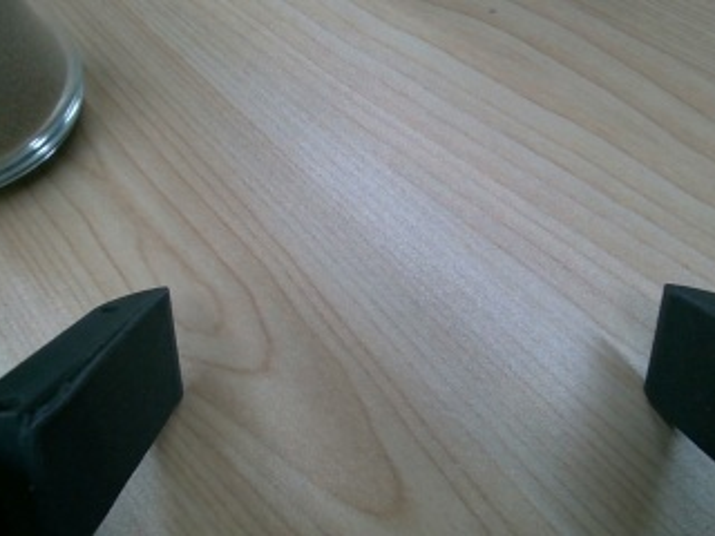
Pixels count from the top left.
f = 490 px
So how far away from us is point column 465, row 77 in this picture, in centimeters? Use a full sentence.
From the viewpoint of this photo, point column 465, row 77 is 13.7 cm away.

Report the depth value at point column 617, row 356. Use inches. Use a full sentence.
The range from the camera to point column 617, row 356 is 3.9 in.

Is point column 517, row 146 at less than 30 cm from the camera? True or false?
True

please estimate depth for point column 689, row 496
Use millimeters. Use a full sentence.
Seen from the camera, point column 689, row 496 lies at a depth of 88 mm.

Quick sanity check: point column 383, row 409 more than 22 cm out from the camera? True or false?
False

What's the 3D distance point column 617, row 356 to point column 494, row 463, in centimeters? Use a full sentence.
Measured point to point, point column 617, row 356 and point column 494, row 463 are 3.5 cm apart.

